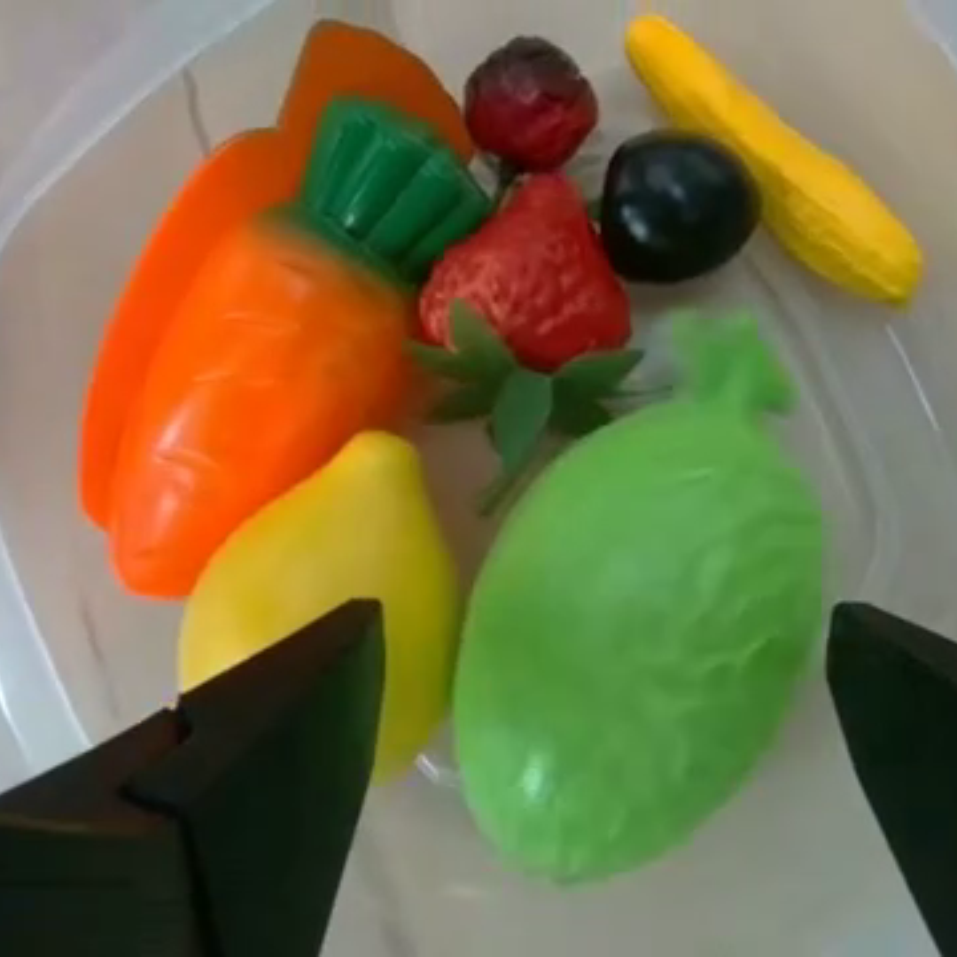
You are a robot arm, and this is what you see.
How far away is the lemon at (312, 586) from the hand's fingertips (centimeters)? No need to be exact. Reply in plain English. Measured from the fingertips, the lemon at (312, 586) is 6 centimetres away.
How far away is the strawberry at (530, 293) from the hand's fingertips (centimeters)? No need to be exact. Reply in plain English. Measured from the fingertips, the strawberry at (530, 293) is 7 centimetres away.
How far away is the yellow pod at (777, 160) from the hand's fingertips (centimeters)? No need to be exact. Reply in plain English. Measured from the fingertips, the yellow pod at (777, 160) is 11 centimetres away.
How far away is the carrot at (248, 373) from the hand's fingertips (centimeters)? No need to be exact. Reply in plain English. Measured from the fingertips, the carrot at (248, 373) is 8 centimetres away.
